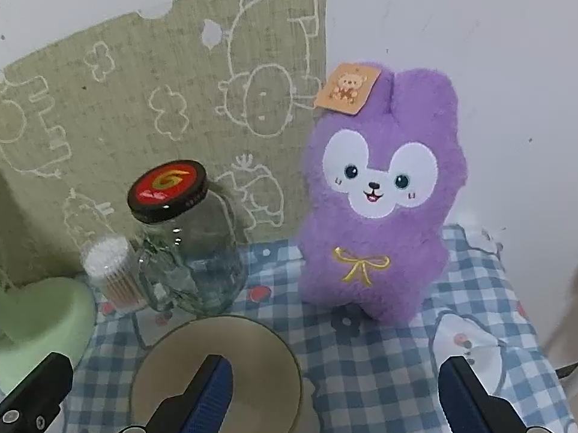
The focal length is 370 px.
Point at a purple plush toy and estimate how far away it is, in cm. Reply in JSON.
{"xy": [385, 170], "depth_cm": 27.0}
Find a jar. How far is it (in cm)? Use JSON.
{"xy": [192, 268], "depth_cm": 30.3}
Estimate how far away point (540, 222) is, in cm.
46.0
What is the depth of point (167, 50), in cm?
24.9
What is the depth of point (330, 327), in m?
0.34
